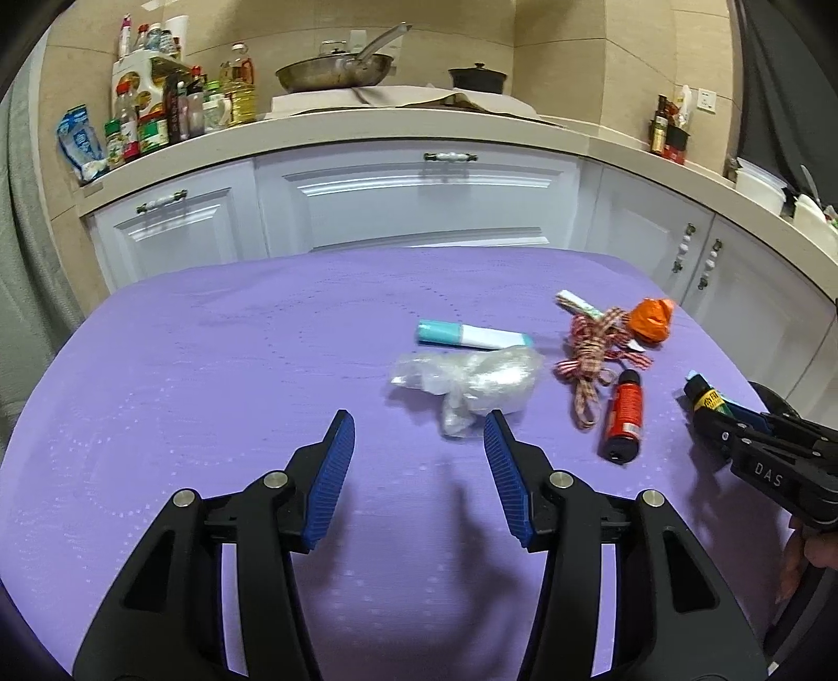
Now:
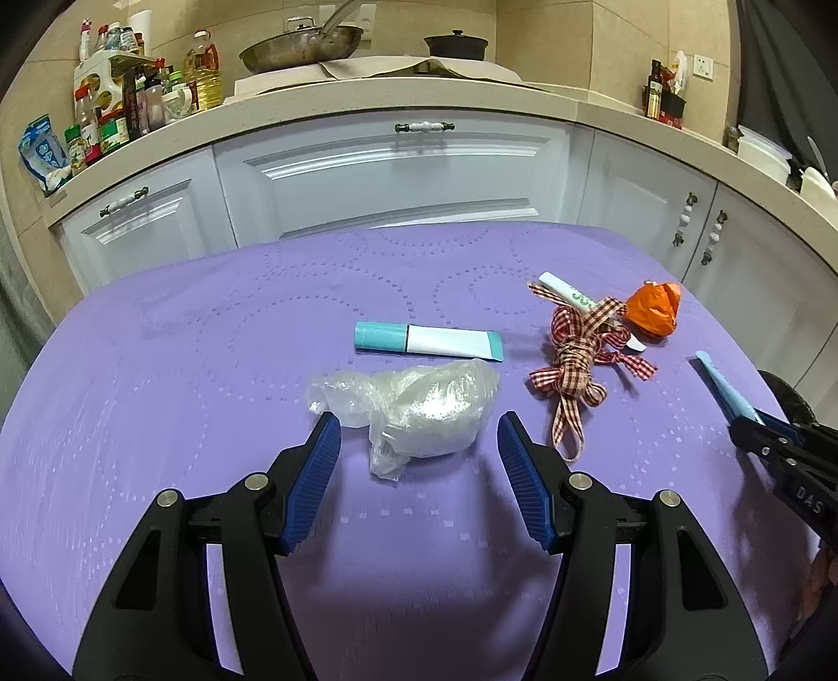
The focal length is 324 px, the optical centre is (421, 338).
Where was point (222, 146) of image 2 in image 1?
[262, 159]
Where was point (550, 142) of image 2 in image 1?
[562, 174]
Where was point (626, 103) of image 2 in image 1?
[633, 137]
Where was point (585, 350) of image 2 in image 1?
[597, 346]
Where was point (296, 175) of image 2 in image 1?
[330, 194]
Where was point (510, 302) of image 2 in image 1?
[536, 312]
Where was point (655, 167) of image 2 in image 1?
[658, 199]
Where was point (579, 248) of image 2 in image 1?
[589, 271]
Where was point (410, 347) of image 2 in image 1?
[463, 341]
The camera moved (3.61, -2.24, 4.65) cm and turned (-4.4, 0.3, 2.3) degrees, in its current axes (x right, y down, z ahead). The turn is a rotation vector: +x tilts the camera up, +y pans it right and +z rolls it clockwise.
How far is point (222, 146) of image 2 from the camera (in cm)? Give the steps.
In image 1: (262, 159)
Lens distortion: too large to triangulate
Estimated depth ≈ 41.5 cm
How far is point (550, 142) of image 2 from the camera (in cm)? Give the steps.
In image 1: (562, 174)
Lens distortion: too large to triangulate
Estimated depth ≈ 64.5 cm
